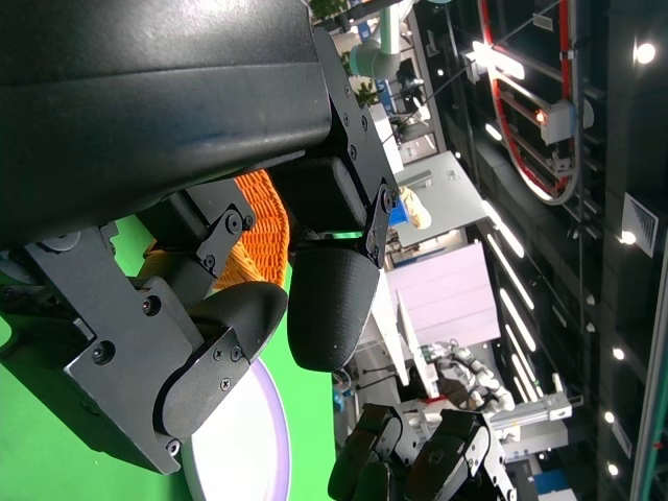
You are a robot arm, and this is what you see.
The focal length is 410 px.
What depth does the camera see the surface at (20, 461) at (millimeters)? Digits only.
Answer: 234
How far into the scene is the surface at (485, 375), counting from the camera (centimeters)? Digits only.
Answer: 244
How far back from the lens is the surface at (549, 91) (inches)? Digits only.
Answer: 141
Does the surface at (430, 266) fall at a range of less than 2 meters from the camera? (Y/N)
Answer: N
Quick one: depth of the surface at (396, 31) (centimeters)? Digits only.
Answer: 140
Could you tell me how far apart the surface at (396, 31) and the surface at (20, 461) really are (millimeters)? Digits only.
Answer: 1503
